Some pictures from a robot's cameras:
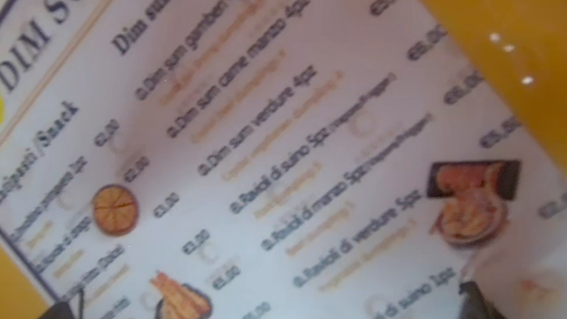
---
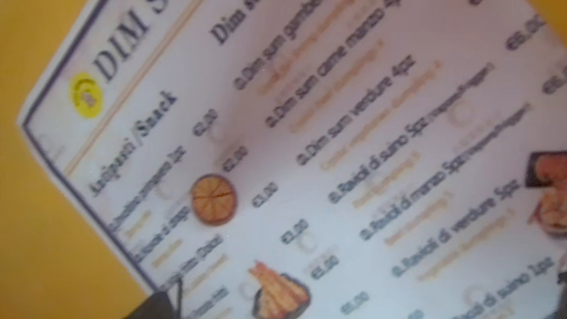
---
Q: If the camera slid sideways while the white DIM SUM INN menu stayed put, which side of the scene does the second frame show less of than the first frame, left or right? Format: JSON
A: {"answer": "right"}
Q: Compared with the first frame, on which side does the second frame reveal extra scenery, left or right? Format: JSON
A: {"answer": "left"}
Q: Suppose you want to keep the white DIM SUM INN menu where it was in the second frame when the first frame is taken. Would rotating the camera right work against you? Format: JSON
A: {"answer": "yes"}
